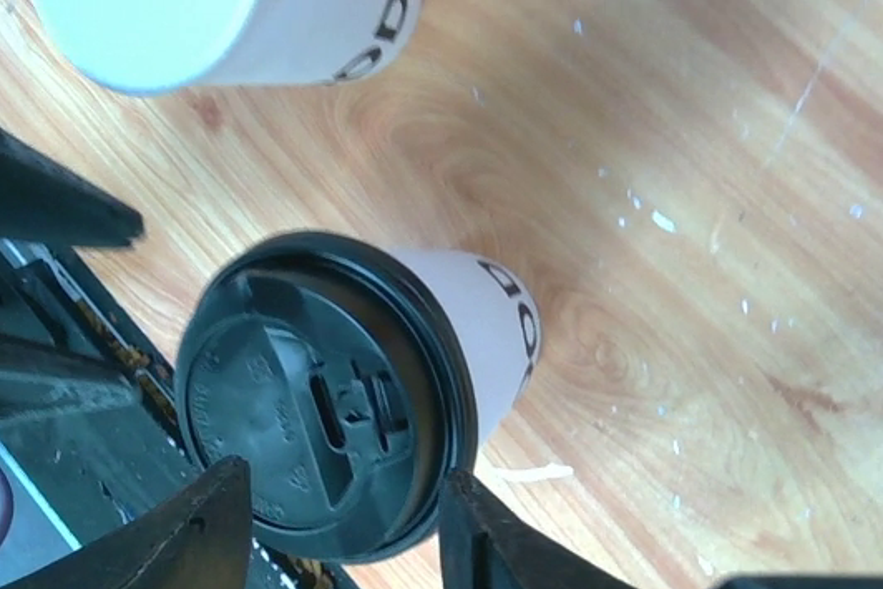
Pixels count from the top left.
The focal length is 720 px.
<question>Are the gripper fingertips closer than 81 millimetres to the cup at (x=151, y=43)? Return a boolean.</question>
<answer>False</answer>
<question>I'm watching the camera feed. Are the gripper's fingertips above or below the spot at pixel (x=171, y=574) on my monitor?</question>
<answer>Above</answer>
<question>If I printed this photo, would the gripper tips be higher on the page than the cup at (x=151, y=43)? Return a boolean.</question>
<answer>False</answer>
